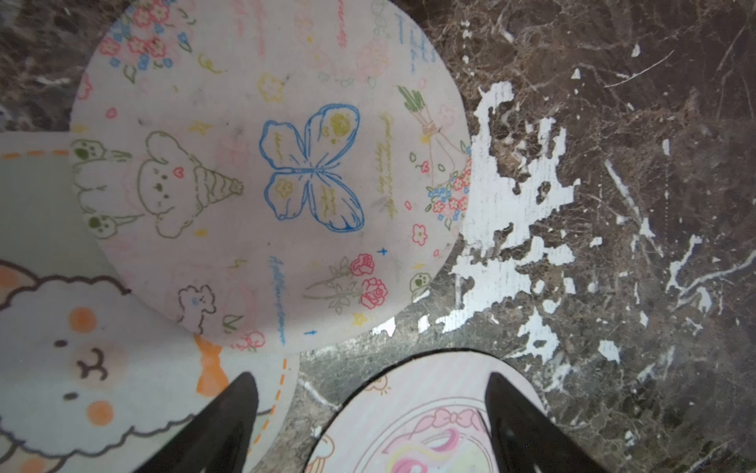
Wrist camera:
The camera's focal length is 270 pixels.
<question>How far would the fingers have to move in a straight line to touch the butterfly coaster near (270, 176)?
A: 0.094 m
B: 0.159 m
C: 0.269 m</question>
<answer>A</answer>
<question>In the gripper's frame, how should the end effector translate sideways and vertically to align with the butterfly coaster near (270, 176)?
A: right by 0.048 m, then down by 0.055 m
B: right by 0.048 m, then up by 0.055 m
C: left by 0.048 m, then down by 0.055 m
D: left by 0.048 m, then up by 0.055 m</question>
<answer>D</answer>
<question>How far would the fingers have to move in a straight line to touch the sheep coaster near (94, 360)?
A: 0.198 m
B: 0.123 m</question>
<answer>B</answer>
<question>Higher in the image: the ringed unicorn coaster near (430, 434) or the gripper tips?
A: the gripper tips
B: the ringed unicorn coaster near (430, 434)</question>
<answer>A</answer>
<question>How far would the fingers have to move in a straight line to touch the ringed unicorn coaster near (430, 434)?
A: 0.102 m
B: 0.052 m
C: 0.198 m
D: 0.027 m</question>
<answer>A</answer>
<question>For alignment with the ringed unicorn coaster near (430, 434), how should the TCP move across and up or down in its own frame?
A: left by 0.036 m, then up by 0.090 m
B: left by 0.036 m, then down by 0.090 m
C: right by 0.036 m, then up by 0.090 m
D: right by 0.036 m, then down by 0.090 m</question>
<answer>D</answer>
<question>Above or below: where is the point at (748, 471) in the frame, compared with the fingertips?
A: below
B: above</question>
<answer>A</answer>
